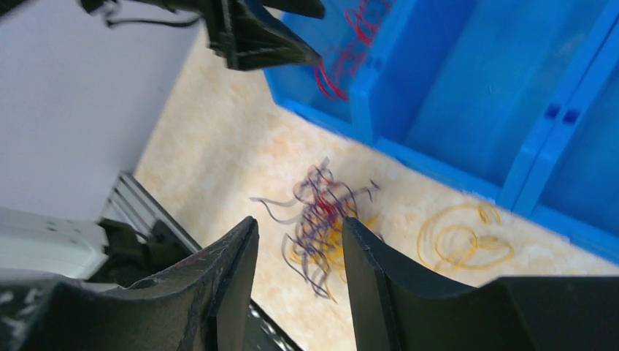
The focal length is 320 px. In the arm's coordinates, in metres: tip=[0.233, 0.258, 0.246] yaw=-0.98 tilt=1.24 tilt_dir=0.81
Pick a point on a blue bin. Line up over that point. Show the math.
Blue bin: pixel (568, 200)
Spot straight below the gripper: (422, 253)
Gap right in the image: about 0.133 m
Gap up in the image: about 0.041 m
Image right, in the arm's axes = (cos(yaw), sin(yaw)) = (cos(-0.98), sin(-0.98)) = (0.557, -0.830)
Image up, in the arm's axes = (-sin(yaw), cos(yaw)) = (0.830, 0.557)
Move = gap right * image right + gap up * image up = 0.133 * (0.557, -0.830) + 0.041 * (0.830, 0.557) = (0.108, -0.088) m
Goal = tip + move = (0.233, 0.258) + (0.108, -0.088) = (0.341, 0.170) m
Distance to move = sqrt(0.108^2 + (-0.088)^2) = 0.139 m
Already lined up (within 0.02 m)? 0.139 >= 0.02, so no
